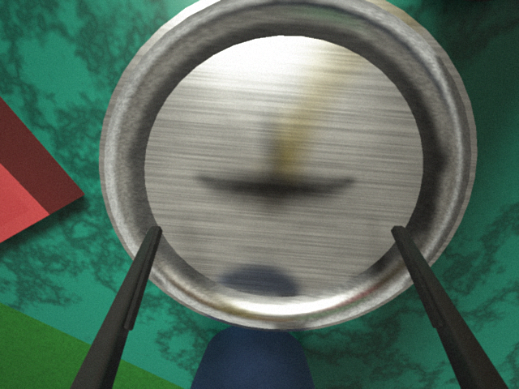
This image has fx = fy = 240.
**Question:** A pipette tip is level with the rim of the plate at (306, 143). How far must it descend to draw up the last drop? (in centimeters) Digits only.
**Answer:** 1.5

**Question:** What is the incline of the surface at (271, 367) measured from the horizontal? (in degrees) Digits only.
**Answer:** 84

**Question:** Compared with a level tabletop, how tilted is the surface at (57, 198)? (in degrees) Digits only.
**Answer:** 90

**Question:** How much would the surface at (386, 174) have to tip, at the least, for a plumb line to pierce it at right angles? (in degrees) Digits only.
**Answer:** 0

